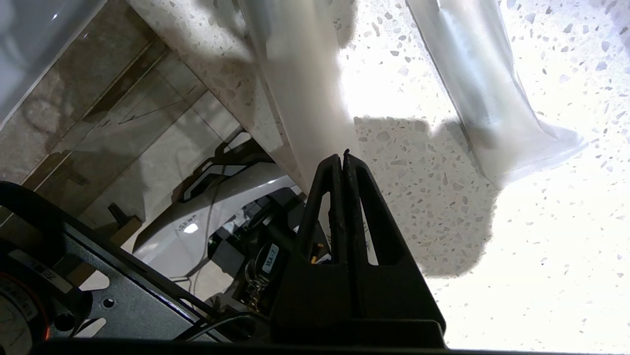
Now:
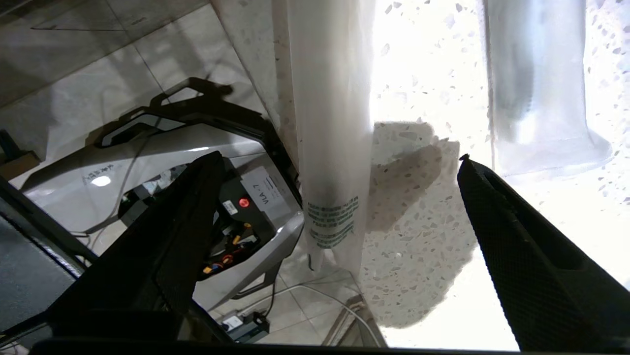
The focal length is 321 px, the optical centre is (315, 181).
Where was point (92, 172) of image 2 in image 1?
[181, 224]
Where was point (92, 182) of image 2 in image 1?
[184, 231]
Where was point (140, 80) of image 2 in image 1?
[202, 136]
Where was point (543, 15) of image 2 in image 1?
[472, 52]
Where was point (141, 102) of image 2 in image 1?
[208, 155]
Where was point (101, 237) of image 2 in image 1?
[200, 278]
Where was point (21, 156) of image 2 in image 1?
[129, 221]
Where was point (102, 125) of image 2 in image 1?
[181, 182]
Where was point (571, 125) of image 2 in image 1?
[528, 128]
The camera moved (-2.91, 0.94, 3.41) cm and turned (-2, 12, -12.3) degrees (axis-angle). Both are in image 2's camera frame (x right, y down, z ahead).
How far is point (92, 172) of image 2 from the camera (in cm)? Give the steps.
Same point in image 1: (181, 224)
Lens distortion: small
Without the rotation = (181, 224) rotated by (2, -12, 12.3) degrees = (88, 176)
Parallax in x = 88 - 92 = -4 px, too small to triangulate
Depth ≈ 76.1 cm
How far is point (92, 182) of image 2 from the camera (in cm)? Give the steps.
Same point in image 1: (184, 231)
Lens distortion: small
Without the rotation = (184, 231) rotated by (2, -12, 12.3) degrees = (90, 185)
Parallax in y = 185 - 182 = 3 px, too small to triangulate
Depth ≈ 77.4 cm
